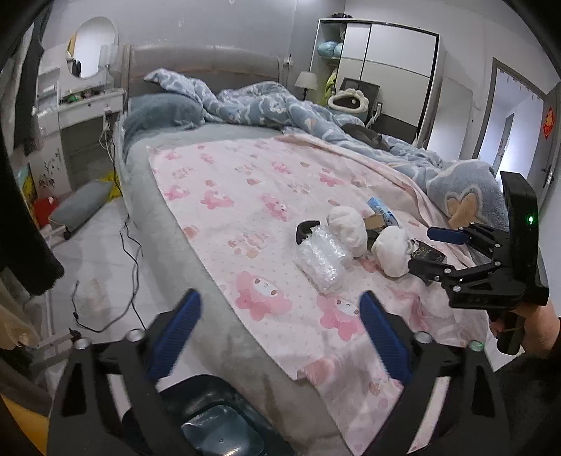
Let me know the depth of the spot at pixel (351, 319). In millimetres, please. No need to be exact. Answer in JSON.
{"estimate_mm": 205}
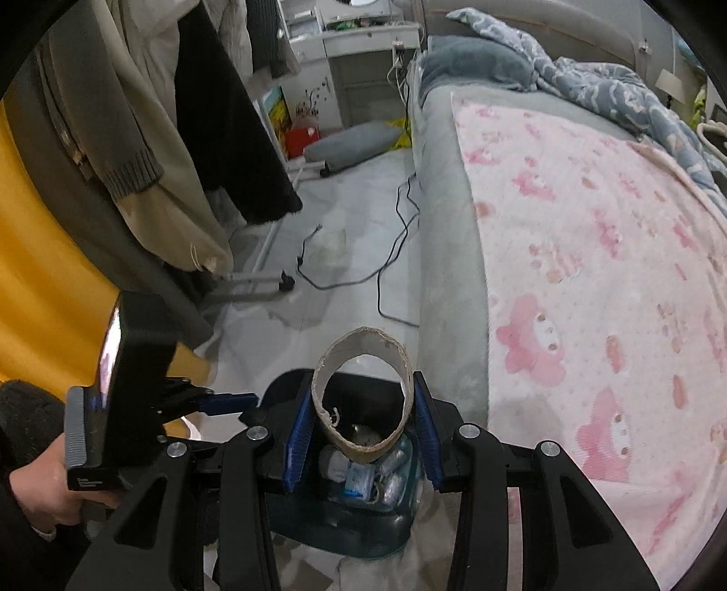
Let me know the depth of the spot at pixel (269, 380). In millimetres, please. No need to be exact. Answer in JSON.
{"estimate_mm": 657}
